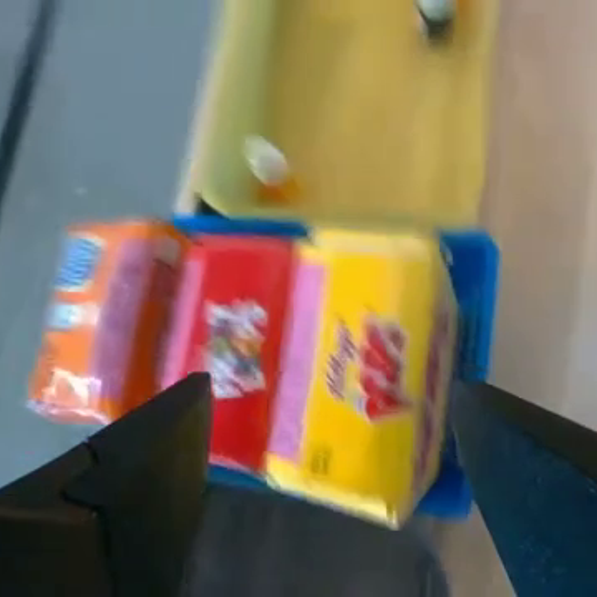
Question: If this photo were flipped horizontally, which side would the blue basket located at (470, 246) be on, right or left?
Answer: left

Question: If a printed copy of the photo were rotated by 180 degrees once, where would the blue basket located at (470, 246) be, right or left?
Answer: left

